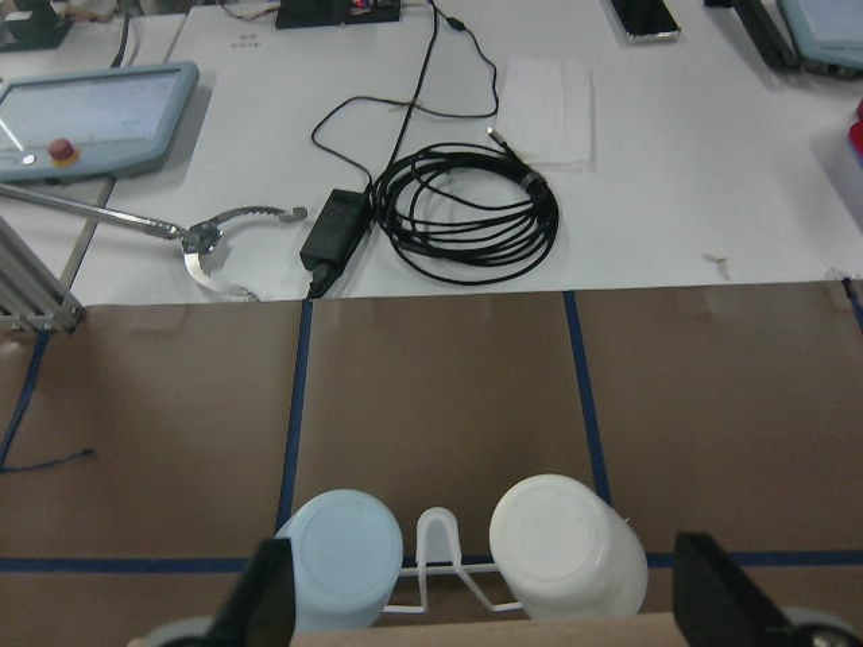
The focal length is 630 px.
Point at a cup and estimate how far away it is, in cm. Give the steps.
Pixel: (571, 560)
Endpoints: (491, 549), (639, 542)
Apparent size = √((639 - 491)² + (549 - 542)²) = 148 px
Physical size ≈ 7.4 cm
Distance from the camera = focal length · physical size / apparent size = 630 · 7.4 / 148 = 31.5 cm
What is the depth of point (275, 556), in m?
0.135
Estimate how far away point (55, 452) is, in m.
0.507
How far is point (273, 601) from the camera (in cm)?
12.7
